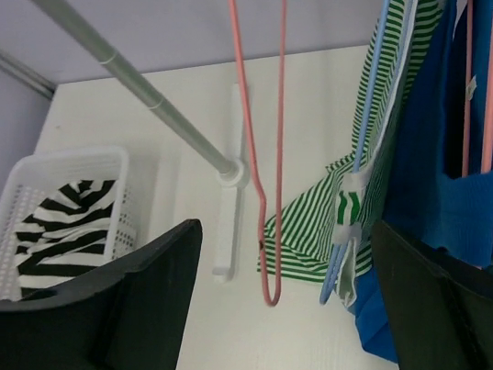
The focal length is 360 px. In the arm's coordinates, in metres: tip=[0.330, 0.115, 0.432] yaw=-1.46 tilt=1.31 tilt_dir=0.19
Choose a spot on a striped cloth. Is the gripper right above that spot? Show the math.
Striped cloth: at (310, 217)
Where the gripper would land: (356, 295)
Offset right in the image ≈ -0.084 m
Offset up in the image ≈ 0.145 m
Image right, in the arm's axes = (cos(yaw), sin(yaw)) = (cos(-1.46), sin(-1.46)) = (0.111, -0.994)
Image up, in the arm's axes = (-sin(yaw), cos(yaw)) = (0.994, 0.111)
Move = offset right * image right + offset up * image up = -0.084 * (0.111, -0.994) + 0.145 * (0.994, 0.111) = (0.135, 0.100) m
New position = tip + move = (0.330, 0.115) + (0.135, 0.100) = (0.465, 0.215) m
Distance to move = sqrt(0.135^2 + 0.100^2) = 0.168 m
Lined up (within 0.02 m)? 0.168 >= 0.02, so no
